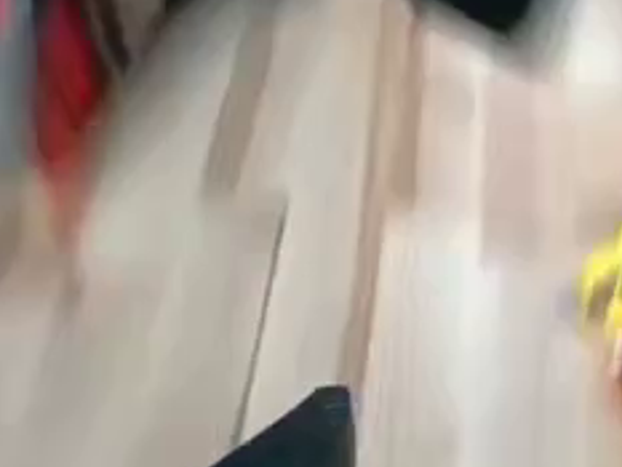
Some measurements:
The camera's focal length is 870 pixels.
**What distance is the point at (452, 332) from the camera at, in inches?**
About 13.7in.

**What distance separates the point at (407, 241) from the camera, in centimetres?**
It's 38.2cm away.

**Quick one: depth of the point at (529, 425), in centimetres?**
Estimated at 32.0cm.

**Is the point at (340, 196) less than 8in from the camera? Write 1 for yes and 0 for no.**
0

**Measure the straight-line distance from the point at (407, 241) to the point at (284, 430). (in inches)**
approx 11.6in

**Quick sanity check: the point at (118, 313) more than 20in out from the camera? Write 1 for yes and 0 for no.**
0

